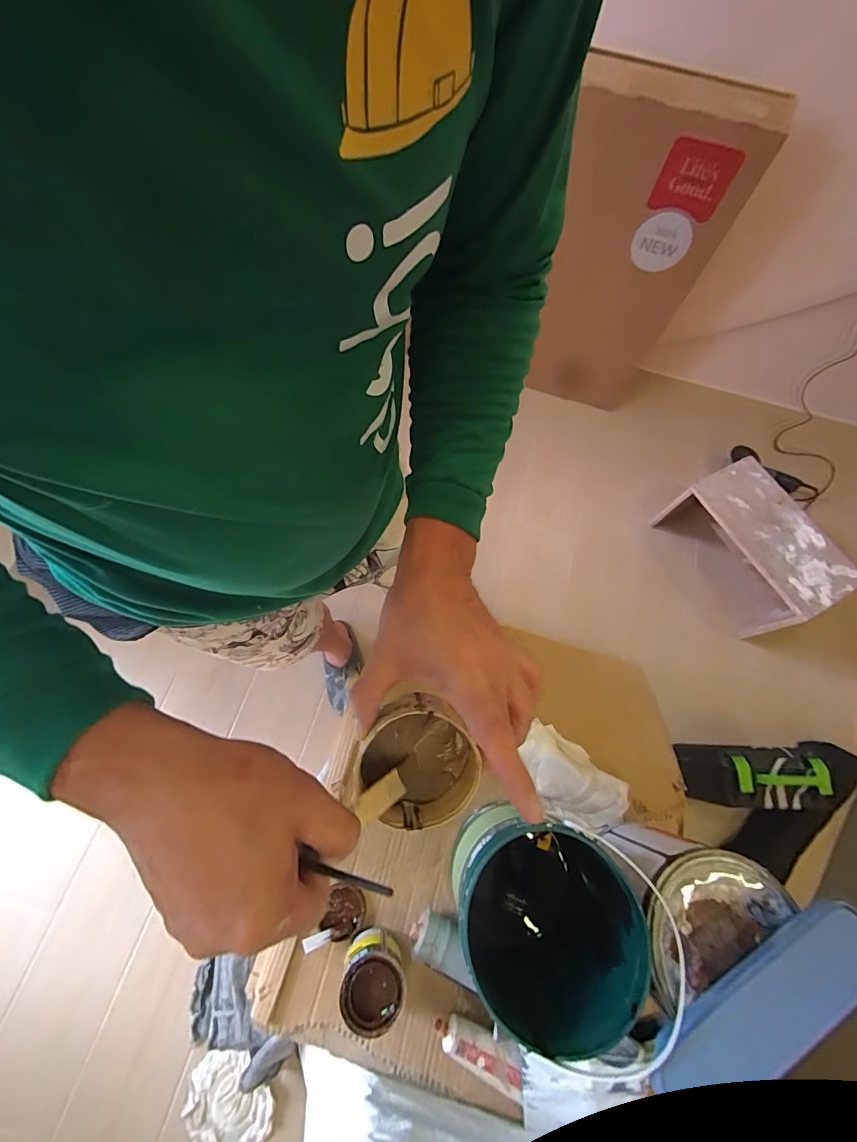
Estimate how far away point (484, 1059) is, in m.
0.494
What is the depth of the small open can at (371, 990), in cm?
50.9
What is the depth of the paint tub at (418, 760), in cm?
32.6
